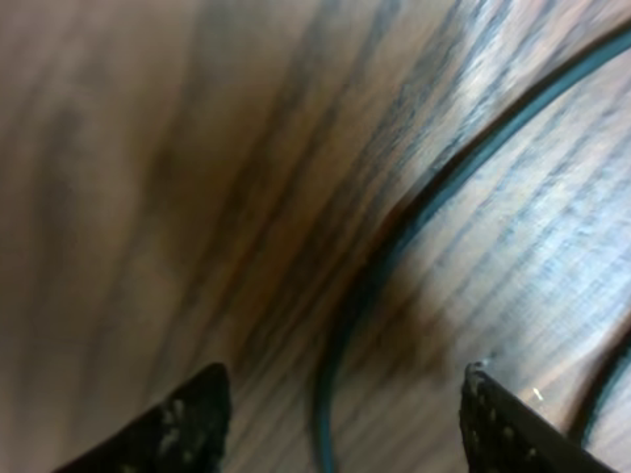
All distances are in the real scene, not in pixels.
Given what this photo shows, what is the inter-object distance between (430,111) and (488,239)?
3.0 cm

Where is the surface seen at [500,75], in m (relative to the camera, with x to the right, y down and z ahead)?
(0.034, -0.029, 0.075)

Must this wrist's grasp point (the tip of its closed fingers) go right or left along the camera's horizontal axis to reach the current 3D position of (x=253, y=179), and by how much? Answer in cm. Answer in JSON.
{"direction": "left", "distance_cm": 1.9}

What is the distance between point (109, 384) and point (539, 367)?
0.342 ft

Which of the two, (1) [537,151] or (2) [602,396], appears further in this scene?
(2) [602,396]

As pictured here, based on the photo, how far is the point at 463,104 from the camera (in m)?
0.077

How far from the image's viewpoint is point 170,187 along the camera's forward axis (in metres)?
0.087

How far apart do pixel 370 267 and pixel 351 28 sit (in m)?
0.047

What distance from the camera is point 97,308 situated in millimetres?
98

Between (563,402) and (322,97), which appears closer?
(322,97)

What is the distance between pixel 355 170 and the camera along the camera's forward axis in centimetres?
8.3

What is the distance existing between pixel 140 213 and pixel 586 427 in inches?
4.73

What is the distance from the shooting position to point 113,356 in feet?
0.339

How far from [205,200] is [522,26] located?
0.067 metres

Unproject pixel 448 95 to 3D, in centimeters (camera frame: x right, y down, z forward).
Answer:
(2.5, -2.6, 7.7)

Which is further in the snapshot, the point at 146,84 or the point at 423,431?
the point at 423,431

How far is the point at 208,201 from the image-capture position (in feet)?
0.287

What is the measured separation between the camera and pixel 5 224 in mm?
91

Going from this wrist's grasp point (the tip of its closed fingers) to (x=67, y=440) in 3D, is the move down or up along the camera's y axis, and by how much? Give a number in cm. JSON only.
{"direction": "down", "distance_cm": 1.9}

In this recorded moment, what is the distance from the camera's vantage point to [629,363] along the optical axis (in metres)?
0.098

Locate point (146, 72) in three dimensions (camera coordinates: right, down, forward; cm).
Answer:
(-3.0, -2.9, 7.9)

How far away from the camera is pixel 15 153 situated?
0.086 meters

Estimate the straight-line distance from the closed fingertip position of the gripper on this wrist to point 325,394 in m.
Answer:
0.012

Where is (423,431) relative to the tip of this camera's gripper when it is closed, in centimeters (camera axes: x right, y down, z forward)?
(2.1, 1.7, 1.4)

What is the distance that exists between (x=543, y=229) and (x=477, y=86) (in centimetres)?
3.3
